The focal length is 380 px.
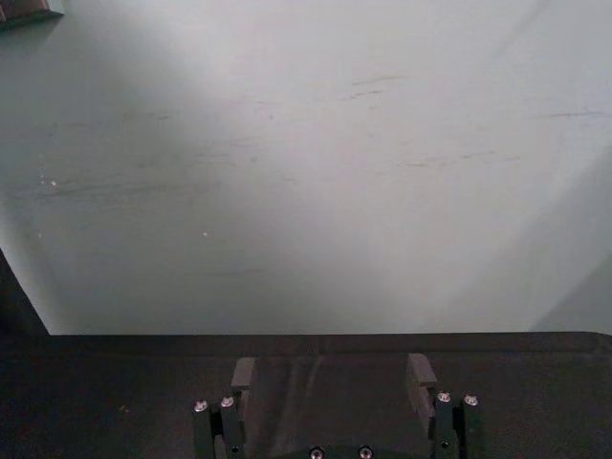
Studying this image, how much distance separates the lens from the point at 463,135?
2.044 ft

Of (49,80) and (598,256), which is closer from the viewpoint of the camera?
(598,256)

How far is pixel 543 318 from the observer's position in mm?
710

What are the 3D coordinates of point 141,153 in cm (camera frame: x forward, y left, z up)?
(73.9, 32.4, 15.2)

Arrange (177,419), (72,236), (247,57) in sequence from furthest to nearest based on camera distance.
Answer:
(72,236) → (247,57) → (177,419)

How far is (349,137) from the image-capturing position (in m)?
0.658

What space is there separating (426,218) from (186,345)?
0.457 metres

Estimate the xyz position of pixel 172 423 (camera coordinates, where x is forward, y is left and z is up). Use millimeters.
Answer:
(353, 125, -182)

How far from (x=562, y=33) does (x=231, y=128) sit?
544 mm

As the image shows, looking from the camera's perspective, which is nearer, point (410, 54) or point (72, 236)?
point (410, 54)

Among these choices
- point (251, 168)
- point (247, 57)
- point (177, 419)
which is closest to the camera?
point (177, 419)

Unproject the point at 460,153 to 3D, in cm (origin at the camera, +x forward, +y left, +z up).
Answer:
(63.4, -26.2, 13.0)

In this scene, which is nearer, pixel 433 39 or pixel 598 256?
pixel 433 39

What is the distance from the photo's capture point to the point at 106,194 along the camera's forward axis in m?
0.784

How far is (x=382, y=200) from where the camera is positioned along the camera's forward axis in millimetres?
685

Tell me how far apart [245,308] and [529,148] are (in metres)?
0.618

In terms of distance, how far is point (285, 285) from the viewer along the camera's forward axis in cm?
78.0

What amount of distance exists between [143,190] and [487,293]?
705mm

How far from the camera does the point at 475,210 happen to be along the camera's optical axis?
0.661 m

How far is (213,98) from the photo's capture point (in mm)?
678

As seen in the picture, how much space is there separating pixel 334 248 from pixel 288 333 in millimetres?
229

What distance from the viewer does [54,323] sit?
3.084 ft

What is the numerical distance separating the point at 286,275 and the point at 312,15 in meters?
0.474
